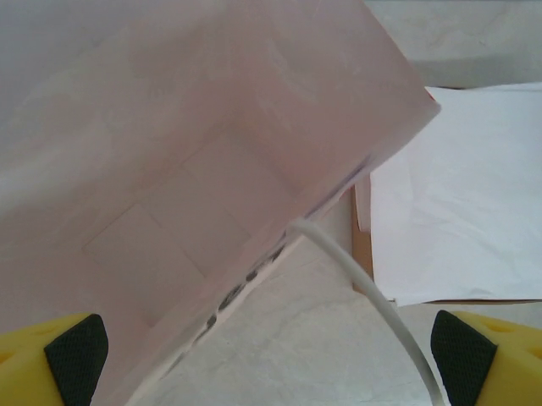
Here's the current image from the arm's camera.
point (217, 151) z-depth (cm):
36
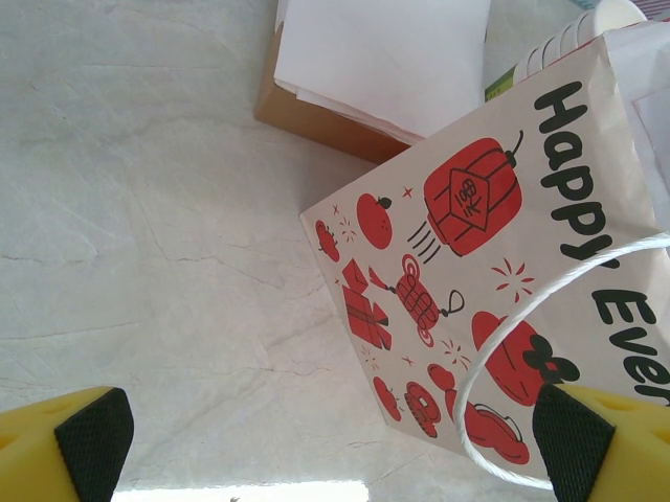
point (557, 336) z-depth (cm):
17
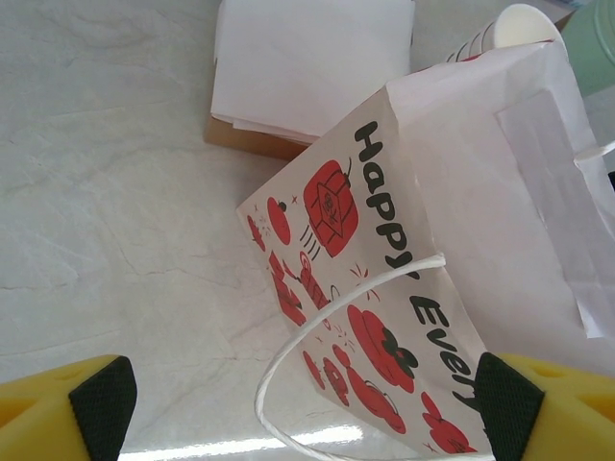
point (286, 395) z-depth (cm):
38
